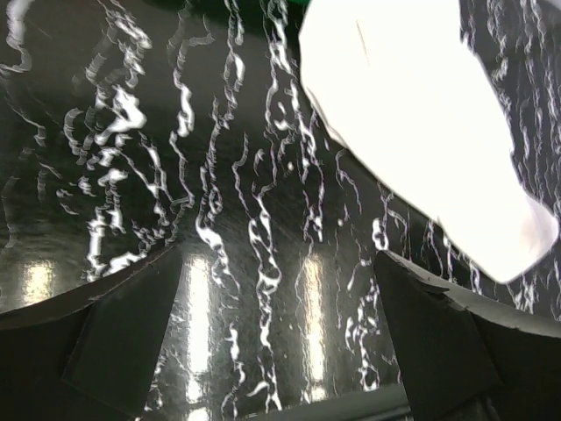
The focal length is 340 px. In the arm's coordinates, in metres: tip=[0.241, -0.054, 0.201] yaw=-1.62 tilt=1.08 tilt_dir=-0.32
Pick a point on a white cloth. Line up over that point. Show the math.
White cloth: at (400, 91)
Where the gripper would land: (187, 260)
Gap right in the image ≈ 0.284 m
Gap up in the image ≈ 0.240 m
Image right, in the arm's axes = (cos(yaw), sin(yaw)) = (cos(-1.62), sin(-1.62)) = (-0.049, -0.999)
Image up, in the arm's axes = (-sin(yaw), cos(yaw)) = (0.999, -0.049)
Move = gap right · image right + gap up · image up = 0.284 · (-0.049, -0.999) + 0.240 · (0.999, -0.049) = (0.226, -0.295) m
New position = tip + move = (0.241, -0.054) + (0.226, -0.295) = (0.467, -0.349) m
Distance to move = √(0.226² + (-0.295)²) = 0.372 m
Lined up already (within 0.02 m)? 0.372 ≥ 0.02, so no
